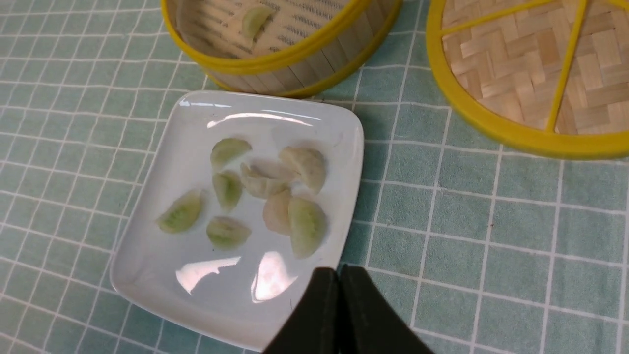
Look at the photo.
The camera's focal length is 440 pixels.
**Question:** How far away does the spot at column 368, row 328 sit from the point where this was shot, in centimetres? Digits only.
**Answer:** 8.3

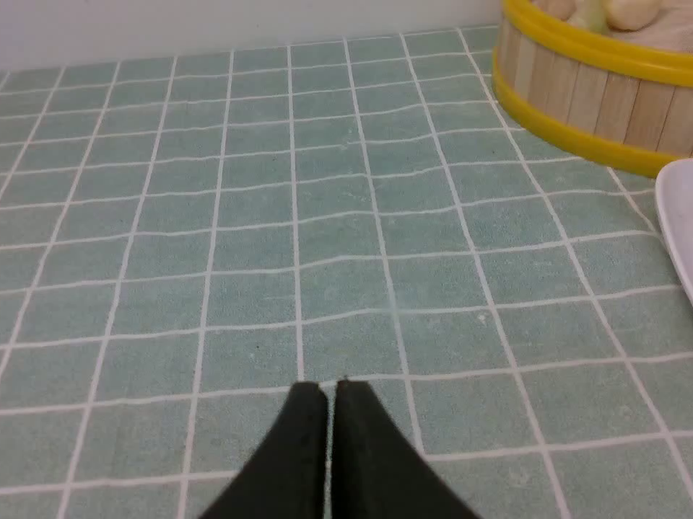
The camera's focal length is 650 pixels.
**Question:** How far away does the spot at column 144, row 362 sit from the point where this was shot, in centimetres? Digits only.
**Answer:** 29.0

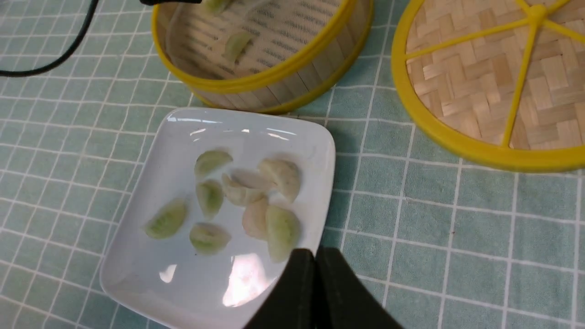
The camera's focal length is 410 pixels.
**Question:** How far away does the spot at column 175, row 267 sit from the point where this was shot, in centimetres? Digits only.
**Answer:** 45.8

